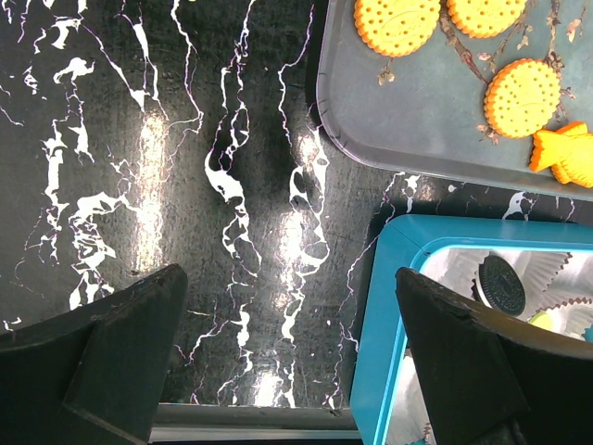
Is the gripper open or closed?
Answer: The gripper is open.
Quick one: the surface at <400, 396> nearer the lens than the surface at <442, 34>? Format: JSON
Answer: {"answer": false}
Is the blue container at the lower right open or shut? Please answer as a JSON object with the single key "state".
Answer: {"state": "open"}
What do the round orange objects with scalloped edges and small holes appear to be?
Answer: They appear to be cookies.
